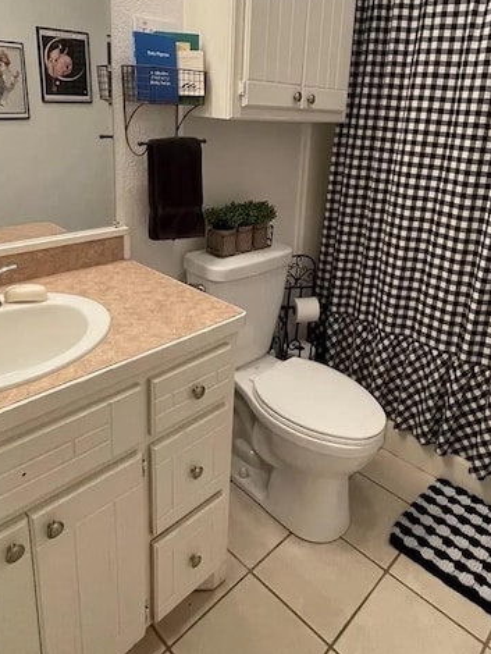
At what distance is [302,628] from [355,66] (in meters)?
1.80

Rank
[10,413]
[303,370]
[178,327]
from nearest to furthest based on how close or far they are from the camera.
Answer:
[10,413], [178,327], [303,370]

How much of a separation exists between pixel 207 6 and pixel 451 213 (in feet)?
3.38

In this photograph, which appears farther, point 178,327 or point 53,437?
point 178,327

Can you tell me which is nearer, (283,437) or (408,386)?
(283,437)

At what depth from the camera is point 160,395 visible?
1.07 m

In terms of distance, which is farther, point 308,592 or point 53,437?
point 308,592

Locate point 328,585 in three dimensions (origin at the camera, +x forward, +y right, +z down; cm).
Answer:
(159, 26, 74)

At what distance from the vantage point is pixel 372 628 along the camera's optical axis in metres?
1.49

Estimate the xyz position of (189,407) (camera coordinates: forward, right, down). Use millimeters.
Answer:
(1149, -121, 166)

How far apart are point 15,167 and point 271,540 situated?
138 centimetres

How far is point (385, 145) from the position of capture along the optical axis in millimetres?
1679

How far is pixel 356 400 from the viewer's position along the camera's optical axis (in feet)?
5.24

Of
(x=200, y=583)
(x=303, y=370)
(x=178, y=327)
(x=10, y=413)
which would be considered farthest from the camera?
(x=303, y=370)

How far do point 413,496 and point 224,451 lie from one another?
95 centimetres

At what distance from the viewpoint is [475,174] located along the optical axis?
1503 mm

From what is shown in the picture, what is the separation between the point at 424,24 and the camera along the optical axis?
4.77 feet

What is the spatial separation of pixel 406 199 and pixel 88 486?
4.40 ft

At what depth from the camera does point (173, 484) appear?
120cm

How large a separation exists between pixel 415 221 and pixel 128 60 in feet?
3.61

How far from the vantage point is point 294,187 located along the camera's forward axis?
1923 millimetres

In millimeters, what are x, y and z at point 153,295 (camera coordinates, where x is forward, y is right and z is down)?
(1232, -227, -91)

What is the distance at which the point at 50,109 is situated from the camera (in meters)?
1.17
